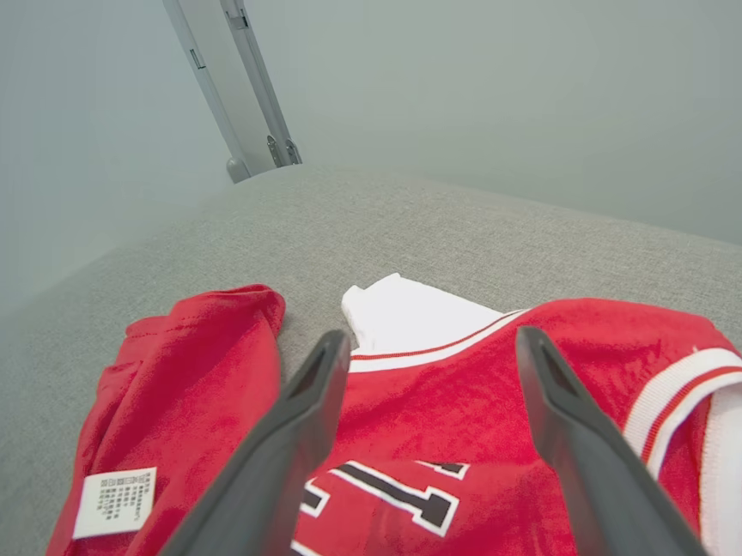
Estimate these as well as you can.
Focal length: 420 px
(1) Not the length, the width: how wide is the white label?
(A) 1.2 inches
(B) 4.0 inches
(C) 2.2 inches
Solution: (A)
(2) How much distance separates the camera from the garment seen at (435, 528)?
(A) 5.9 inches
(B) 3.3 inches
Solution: (A)
